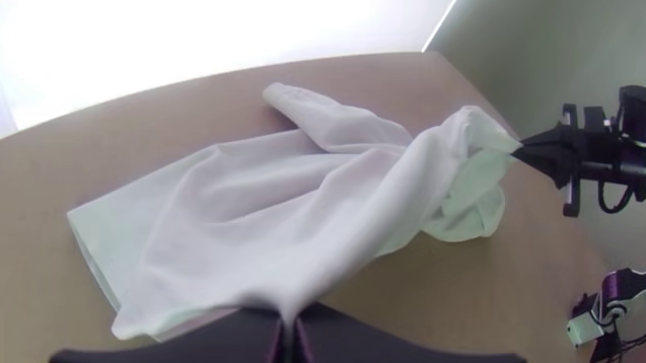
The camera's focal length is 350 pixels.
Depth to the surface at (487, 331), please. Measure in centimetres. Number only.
40.4

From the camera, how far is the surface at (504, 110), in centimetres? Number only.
188.1

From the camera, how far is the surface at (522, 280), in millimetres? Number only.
485

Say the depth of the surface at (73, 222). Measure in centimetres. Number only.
29.7

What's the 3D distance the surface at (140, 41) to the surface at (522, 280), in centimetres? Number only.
82.2

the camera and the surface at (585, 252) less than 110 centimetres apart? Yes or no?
yes

